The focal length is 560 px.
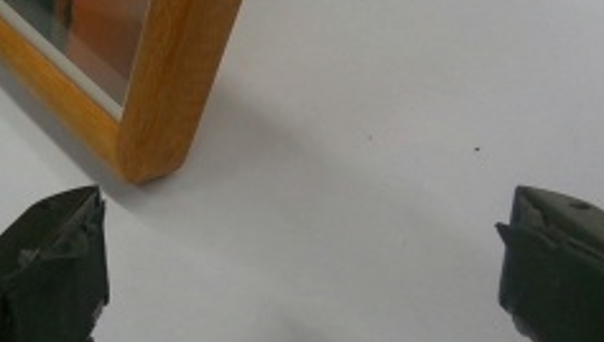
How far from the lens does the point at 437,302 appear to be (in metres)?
0.158

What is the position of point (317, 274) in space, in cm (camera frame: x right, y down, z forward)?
(0.4, 3.0, 15.9)

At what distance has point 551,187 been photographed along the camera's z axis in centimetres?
18.8

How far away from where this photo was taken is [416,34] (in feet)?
0.755

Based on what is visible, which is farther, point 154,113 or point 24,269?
point 154,113

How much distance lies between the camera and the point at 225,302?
0.151 m

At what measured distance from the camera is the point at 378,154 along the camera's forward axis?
0.189 metres

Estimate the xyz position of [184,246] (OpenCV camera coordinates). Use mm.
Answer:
(-35, 22, 160)

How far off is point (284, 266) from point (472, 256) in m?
0.057

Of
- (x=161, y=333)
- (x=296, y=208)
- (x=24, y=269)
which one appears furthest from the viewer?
(x=296, y=208)

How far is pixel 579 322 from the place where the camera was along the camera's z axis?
0.079m

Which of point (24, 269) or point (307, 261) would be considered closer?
point (24, 269)

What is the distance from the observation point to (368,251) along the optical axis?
16.6 cm

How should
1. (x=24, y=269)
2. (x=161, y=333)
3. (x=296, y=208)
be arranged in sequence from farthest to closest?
1. (x=296, y=208)
2. (x=161, y=333)
3. (x=24, y=269)

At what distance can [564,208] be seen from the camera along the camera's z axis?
3.46 inches

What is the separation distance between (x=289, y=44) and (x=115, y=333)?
0.127 metres

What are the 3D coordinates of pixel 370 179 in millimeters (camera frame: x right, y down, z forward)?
(22, 3, 182)

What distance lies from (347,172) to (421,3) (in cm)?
10.0

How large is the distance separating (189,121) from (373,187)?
0.203 feet

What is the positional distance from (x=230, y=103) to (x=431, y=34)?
91 mm

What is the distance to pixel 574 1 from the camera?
0.835 feet

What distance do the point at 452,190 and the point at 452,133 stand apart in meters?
0.025

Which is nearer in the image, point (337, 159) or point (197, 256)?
point (197, 256)
